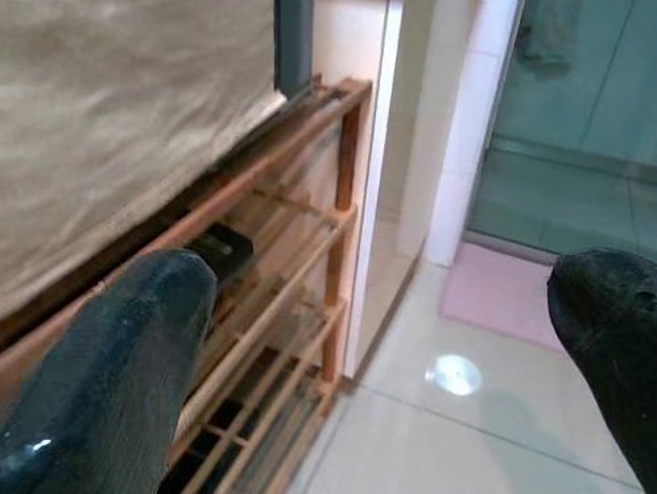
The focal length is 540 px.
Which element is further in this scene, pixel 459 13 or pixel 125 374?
pixel 459 13

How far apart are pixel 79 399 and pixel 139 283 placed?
23 mm

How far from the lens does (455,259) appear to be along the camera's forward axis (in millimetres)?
1272

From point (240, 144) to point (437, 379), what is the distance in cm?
71.9

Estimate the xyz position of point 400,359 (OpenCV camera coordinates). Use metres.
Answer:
(0.141, 0.218, 1.029)

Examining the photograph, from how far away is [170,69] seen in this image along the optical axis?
0.32 m

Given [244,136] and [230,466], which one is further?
[230,466]

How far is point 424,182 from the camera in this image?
3.249ft

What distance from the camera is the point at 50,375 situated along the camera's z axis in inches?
2.48

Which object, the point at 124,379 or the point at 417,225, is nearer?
the point at 124,379

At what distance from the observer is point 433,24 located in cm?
72.9

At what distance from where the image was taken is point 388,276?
0.96 metres

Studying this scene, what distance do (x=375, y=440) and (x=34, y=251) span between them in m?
0.76

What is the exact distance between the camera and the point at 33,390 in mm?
62

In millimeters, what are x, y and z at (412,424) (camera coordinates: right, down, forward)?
(149, 313, 937)

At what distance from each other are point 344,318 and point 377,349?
207 mm

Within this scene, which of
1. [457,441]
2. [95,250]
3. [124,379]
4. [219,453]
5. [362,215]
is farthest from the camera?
[457,441]

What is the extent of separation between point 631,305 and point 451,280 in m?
1.16

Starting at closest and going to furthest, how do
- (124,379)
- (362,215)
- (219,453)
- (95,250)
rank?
(124,379) < (95,250) < (219,453) < (362,215)

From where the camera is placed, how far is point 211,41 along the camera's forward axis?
35.2 centimetres

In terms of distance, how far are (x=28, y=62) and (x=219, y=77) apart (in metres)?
0.15

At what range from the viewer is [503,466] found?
89.1cm

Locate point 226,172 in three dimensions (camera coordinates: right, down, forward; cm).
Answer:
(-8.4, -6.1, 43.3)
